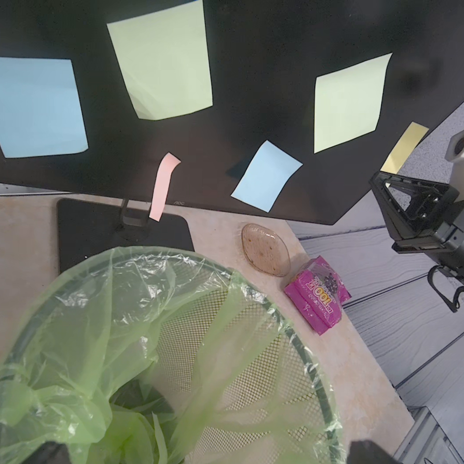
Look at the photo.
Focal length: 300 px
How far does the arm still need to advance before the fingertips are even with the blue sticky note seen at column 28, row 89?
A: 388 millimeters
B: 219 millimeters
B: 219 millimeters
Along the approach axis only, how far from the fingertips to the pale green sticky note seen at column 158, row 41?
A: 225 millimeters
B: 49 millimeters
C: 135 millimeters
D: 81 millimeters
A: 225 millimeters
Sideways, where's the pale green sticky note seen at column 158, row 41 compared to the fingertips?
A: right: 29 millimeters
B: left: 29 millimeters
B: left: 29 millimeters
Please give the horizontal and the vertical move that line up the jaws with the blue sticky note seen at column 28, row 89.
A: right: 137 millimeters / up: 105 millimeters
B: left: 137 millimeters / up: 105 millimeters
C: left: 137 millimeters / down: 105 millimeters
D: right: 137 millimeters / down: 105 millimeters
B: left: 137 millimeters / up: 105 millimeters
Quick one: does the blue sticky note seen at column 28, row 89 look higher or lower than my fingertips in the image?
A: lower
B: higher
B: higher
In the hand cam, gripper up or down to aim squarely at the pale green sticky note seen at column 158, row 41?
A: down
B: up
B: up
